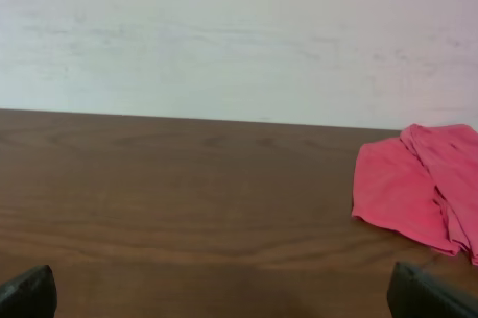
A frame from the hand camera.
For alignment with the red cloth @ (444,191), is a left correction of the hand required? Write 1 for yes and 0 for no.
0
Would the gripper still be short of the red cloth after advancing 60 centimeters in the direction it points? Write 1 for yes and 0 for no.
0
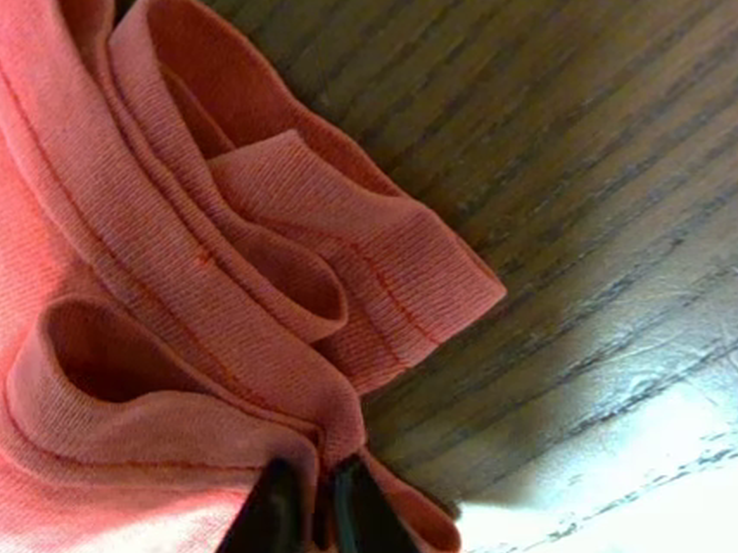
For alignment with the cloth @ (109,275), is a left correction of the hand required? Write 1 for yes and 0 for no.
1
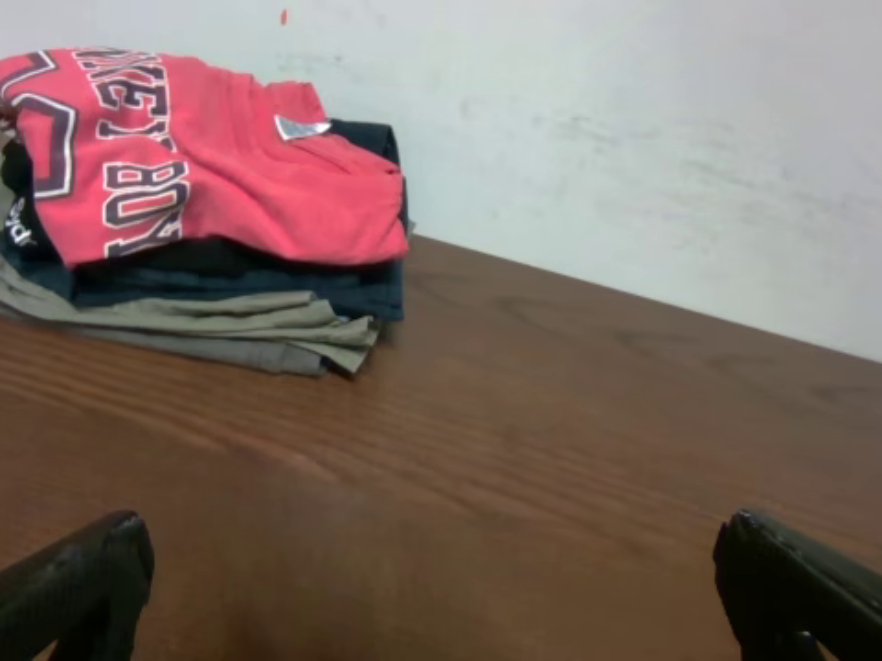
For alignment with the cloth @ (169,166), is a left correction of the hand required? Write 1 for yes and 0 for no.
1
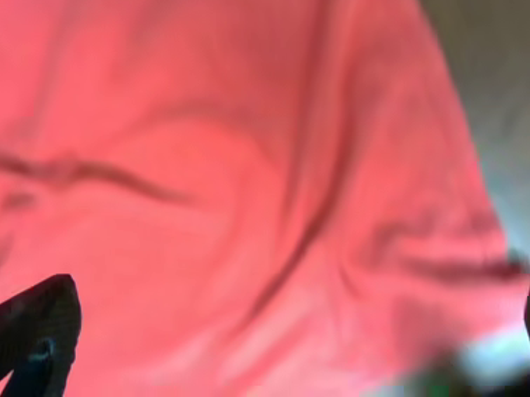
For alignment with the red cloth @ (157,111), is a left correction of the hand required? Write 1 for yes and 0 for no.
1
